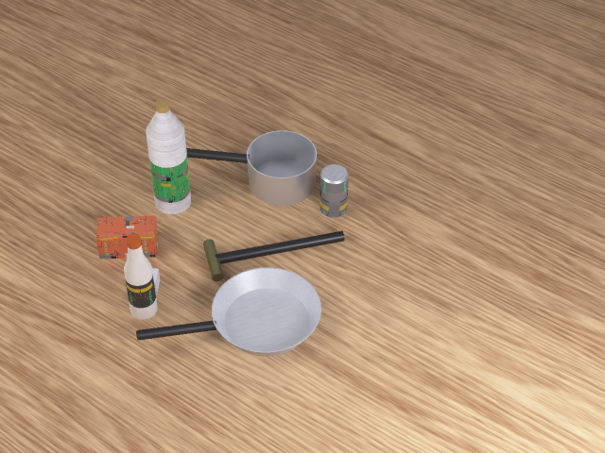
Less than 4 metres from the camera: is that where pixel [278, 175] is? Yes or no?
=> Yes
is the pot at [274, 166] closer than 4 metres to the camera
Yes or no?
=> Yes
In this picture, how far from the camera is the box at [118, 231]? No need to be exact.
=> 2.6 metres
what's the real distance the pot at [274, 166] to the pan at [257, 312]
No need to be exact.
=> 0.5 metres
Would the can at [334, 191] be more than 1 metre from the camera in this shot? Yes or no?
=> Yes
